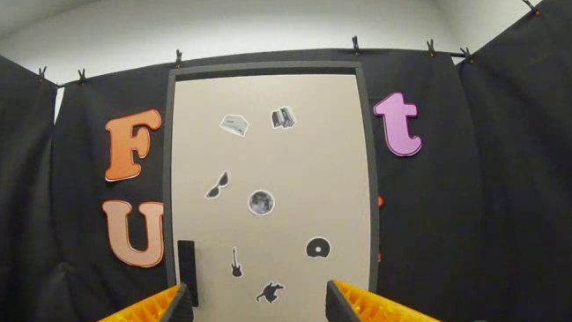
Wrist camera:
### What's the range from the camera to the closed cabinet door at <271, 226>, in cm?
about 45.9 cm

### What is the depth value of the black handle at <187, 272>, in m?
about 0.430 m

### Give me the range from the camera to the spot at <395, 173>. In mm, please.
about 1140 mm

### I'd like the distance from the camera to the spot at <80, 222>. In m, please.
about 0.980 m

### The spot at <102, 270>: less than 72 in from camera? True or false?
true

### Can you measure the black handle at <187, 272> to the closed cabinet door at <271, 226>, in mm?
about 170 mm

